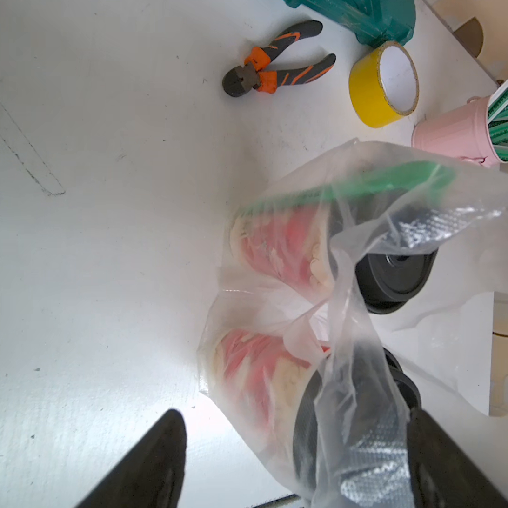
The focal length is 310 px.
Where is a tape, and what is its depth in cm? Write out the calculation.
Pixel: (393, 81)
Edge pixels: (351, 98), (416, 70)
Size in pixels = √((416 − 351)² + (98 − 70)²) = 71 px
True size ≈ 10.0 cm
Distance from the camera = focal length × true size ÷ size in pixels = 310 × 10.0 ÷ 71 = 43.7 cm
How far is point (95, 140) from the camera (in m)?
0.25
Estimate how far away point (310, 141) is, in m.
0.38
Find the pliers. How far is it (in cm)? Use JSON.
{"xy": [244, 77], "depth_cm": 31.3}
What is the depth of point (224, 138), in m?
0.31
